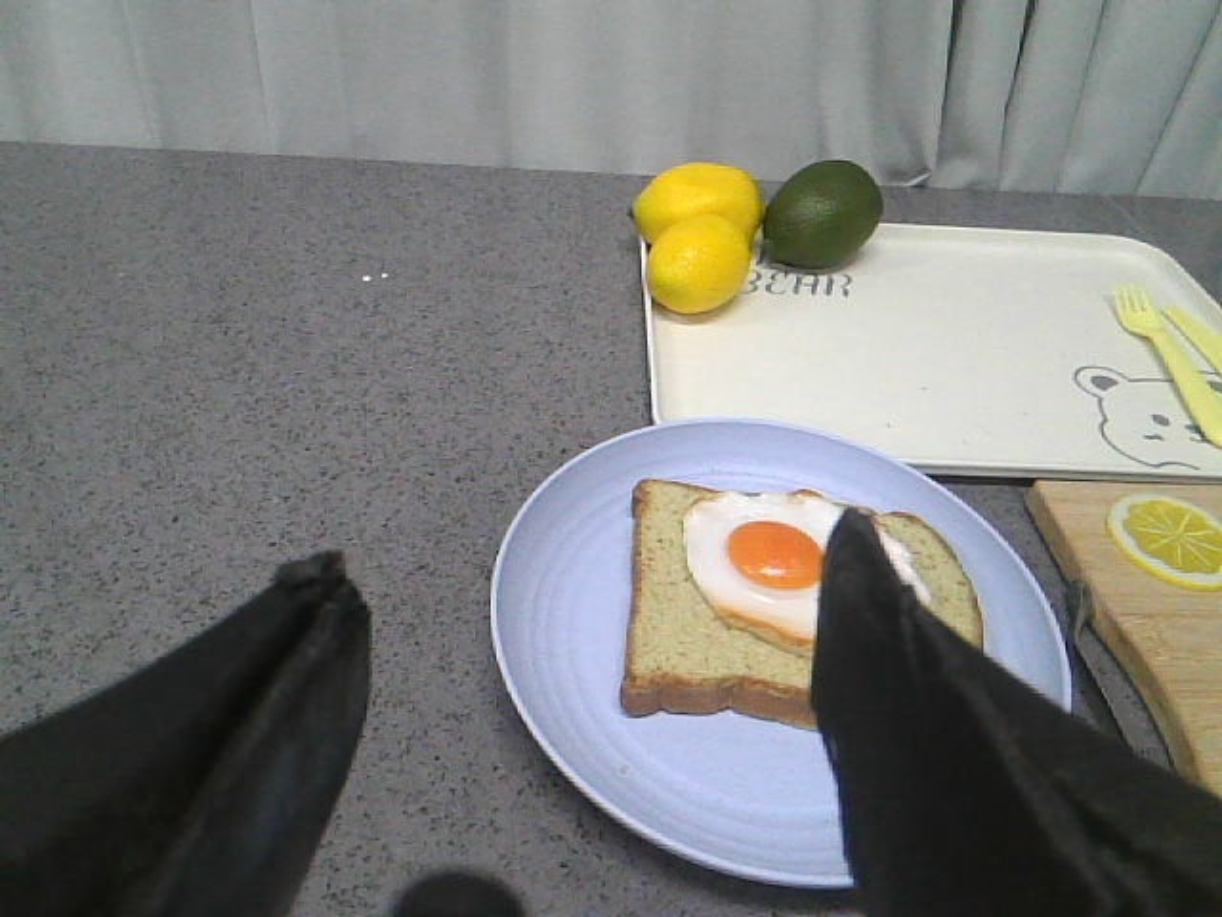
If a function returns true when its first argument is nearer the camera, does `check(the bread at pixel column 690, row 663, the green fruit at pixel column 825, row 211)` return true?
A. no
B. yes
B.
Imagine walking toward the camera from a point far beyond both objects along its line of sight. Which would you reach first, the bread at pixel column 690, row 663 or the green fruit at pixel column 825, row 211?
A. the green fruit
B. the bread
A.
